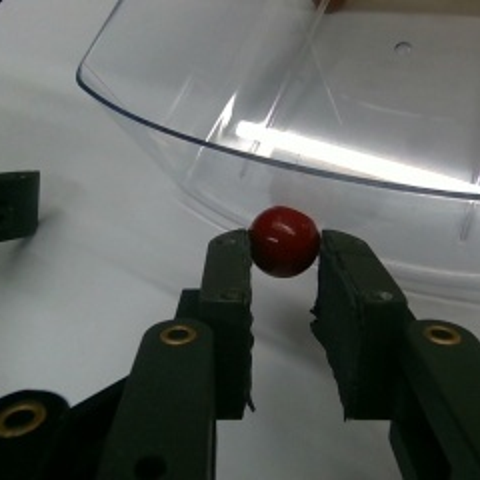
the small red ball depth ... 9.1cm
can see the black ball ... Nope
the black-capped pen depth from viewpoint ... No black-capped pen in this image
